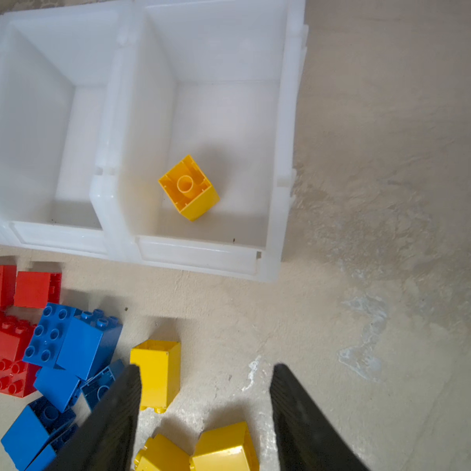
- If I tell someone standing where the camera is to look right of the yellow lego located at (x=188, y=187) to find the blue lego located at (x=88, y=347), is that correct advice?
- No
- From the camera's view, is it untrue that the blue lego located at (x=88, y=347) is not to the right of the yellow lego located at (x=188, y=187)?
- No
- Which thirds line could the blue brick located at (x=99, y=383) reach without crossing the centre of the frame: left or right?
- Left
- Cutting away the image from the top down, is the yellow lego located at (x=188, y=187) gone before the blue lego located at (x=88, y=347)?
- Yes
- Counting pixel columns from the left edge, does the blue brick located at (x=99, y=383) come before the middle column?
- Yes
